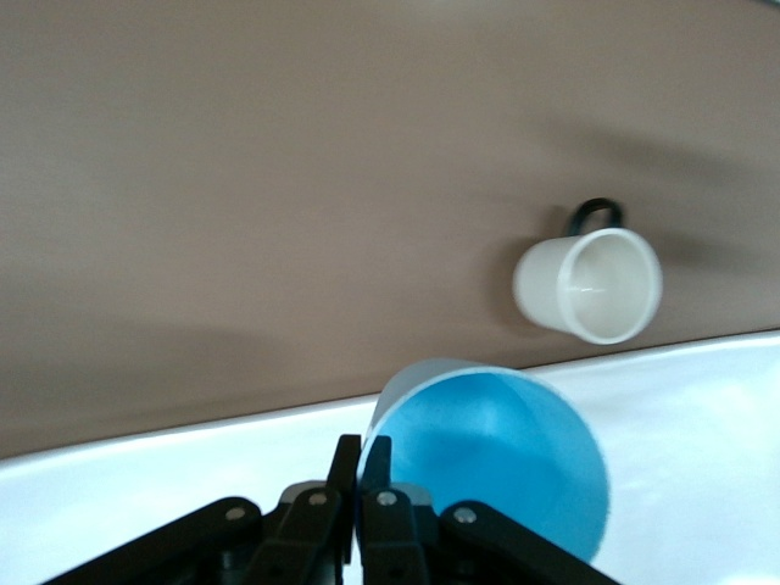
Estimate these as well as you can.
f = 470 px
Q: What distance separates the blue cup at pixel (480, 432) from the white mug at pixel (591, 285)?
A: approximately 0.308 m
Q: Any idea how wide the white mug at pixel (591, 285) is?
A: approximately 0.113 m
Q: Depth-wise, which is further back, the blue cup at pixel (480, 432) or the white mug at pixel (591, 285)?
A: the white mug
